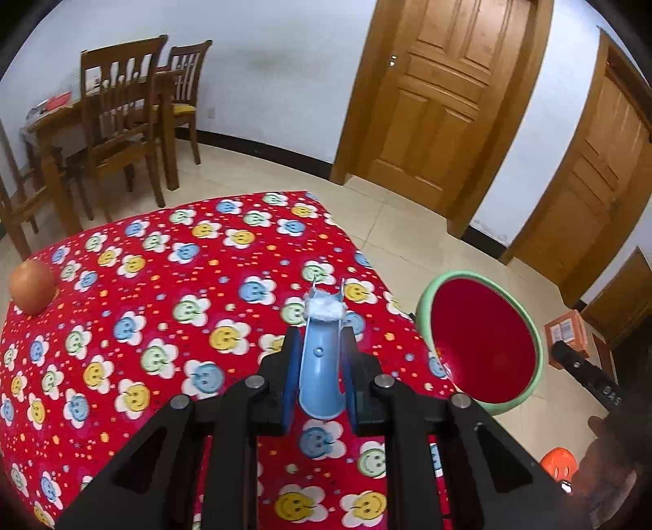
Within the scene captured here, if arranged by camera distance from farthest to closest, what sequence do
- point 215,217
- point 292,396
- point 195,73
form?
point 195,73 > point 215,217 > point 292,396

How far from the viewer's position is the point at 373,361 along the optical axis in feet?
0.294

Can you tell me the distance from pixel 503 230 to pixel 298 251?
5.300 feet

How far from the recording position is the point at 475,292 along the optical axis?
39.8 cm

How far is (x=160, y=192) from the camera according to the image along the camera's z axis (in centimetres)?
111.4

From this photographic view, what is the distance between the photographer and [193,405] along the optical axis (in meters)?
0.061

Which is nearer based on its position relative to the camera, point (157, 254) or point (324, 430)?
point (324, 430)

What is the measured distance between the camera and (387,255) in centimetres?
123.3

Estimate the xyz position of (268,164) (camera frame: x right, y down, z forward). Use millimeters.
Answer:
(-400, -764, 1676)

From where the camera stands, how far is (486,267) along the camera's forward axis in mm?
1370

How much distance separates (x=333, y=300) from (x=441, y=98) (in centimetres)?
168.5

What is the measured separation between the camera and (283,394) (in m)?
0.070

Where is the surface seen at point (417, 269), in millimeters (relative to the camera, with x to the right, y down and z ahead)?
(478, -4, 1211)

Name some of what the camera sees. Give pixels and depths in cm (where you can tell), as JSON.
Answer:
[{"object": "blue scrap", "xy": [320, 362], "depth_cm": 10.2}, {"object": "apple", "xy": [31, 292]}]

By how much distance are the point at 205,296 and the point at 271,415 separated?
0.661ft

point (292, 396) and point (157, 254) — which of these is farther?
point (157, 254)

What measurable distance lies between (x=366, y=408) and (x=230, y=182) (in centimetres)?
160.8

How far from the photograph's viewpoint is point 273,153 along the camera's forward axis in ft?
5.447
